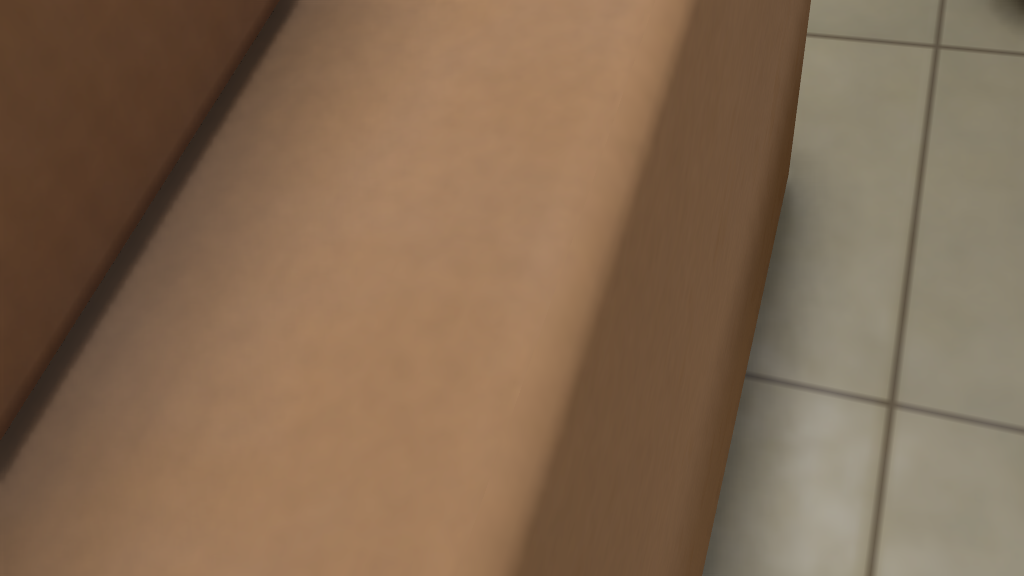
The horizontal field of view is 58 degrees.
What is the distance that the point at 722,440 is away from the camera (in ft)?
1.789

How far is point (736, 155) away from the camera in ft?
1.070

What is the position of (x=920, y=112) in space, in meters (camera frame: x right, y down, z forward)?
(0.345, -0.148, 0.784)

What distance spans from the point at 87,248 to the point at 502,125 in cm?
7.3

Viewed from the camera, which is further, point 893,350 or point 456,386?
point 893,350

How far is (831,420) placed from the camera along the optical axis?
650 mm

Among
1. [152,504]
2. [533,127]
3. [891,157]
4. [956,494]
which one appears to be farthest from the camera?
[891,157]

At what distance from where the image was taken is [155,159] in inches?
6.46

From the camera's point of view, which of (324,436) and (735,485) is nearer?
(324,436)

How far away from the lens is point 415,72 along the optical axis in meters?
0.180

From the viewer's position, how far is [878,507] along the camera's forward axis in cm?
61.2

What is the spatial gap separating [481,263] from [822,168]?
0.677 meters

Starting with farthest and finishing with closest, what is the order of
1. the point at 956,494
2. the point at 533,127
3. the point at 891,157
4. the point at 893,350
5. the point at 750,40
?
the point at 891,157
the point at 893,350
the point at 956,494
the point at 750,40
the point at 533,127

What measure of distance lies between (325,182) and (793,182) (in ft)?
2.161

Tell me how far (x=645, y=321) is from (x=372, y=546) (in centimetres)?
9.2

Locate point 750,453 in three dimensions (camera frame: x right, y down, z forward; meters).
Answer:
(0.166, 0.115, 0.647)

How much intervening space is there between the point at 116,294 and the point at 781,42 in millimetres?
352

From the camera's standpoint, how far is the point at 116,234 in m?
0.158

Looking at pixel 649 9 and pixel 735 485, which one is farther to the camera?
pixel 735 485

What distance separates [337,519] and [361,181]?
0.205ft

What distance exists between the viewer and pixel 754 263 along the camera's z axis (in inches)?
21.07

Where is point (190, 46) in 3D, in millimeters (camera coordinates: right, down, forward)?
(-58, -43, 167)

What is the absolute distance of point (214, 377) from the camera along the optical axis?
0.148 meters
